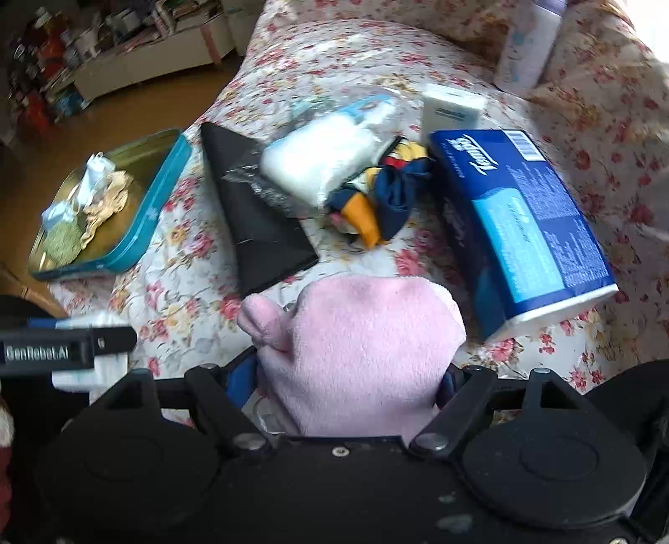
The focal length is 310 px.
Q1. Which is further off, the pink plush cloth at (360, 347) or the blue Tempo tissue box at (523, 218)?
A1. the blue Tempo tissue box

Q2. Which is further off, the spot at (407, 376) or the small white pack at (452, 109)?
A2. the small white pack at (452, 109)

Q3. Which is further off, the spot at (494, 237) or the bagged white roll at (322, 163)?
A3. the bagged white roll at (322, 163)

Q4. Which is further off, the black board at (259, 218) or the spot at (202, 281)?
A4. the spot at (202, 281)

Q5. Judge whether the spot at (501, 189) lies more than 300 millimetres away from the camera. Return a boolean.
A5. false

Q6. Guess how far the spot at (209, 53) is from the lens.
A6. about 1198 millimetres

